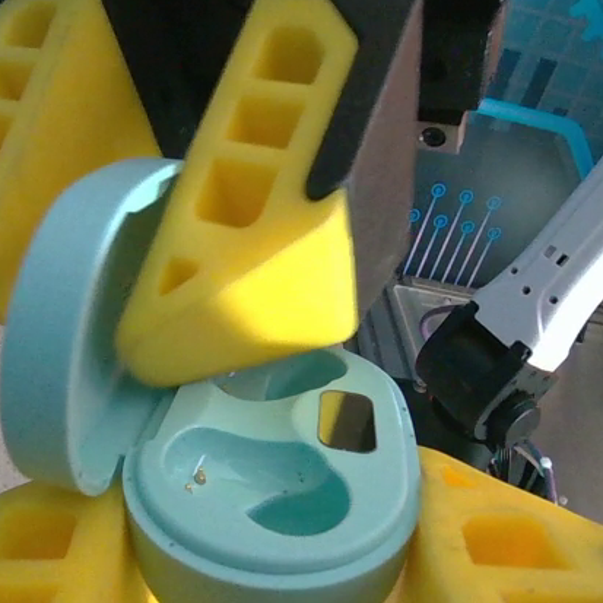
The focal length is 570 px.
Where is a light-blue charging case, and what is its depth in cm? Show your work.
Pixel: (250, 491)
Opposite edges: (30, 246), (380, 602)
Apparent size = √((380 − 30)² + (602 − 246)²) = 499 px
Actual size ≈ 5.7 cm
Distance = focal length × actual size / apparent size = 570 × 5.7 / 499 = 6.5 cm
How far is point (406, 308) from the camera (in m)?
0.679
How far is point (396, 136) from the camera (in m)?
0.086
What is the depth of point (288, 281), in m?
0.074
